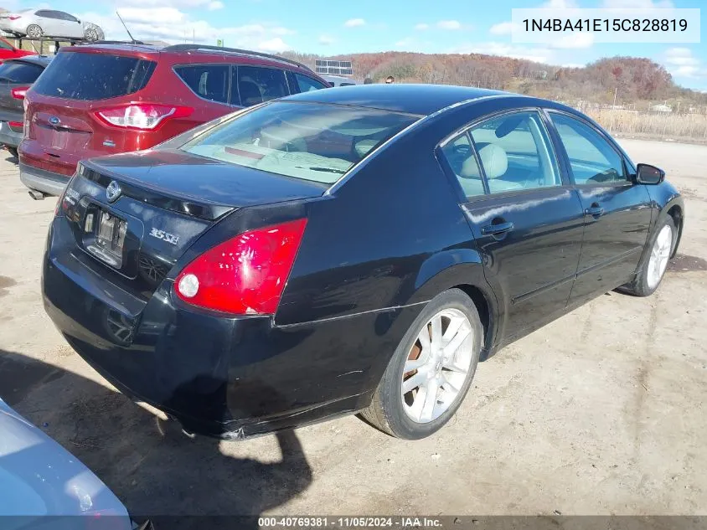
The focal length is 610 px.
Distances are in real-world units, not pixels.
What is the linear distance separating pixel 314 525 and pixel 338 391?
513 mm

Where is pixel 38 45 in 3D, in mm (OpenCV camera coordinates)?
(-15244, -10609, 29635)

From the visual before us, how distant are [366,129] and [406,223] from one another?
0.67 meters

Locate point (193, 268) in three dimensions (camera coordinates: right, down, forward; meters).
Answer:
(-0.56, 0.01, 2.14)

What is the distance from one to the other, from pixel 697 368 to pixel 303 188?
2.93 m

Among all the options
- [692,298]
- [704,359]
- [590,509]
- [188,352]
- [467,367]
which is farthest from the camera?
[692,298]

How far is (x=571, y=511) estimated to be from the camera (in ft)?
8.27

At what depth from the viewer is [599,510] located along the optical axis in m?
2.53

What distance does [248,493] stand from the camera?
8.19ft

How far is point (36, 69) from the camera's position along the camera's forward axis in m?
9.49

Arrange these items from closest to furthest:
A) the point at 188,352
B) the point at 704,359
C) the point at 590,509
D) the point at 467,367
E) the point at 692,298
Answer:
the point at 188,352 < the point at 590,509 < the point at 467,367 < the point at 704,359 < the point at 692,298

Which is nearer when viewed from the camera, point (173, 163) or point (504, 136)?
point (173, 163)

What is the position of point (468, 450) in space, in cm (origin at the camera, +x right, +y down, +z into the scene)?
(54, 87, 289)

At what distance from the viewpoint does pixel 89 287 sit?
2.51 meters

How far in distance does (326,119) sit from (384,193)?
2.99 ft

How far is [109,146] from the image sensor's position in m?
5.20

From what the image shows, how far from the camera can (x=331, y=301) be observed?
7.43ft

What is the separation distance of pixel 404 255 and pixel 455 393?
934mm

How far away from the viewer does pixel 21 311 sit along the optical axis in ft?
13.2

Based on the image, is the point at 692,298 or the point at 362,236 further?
the point at 692,298

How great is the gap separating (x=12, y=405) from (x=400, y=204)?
210 centimetres

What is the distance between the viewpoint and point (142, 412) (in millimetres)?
3001
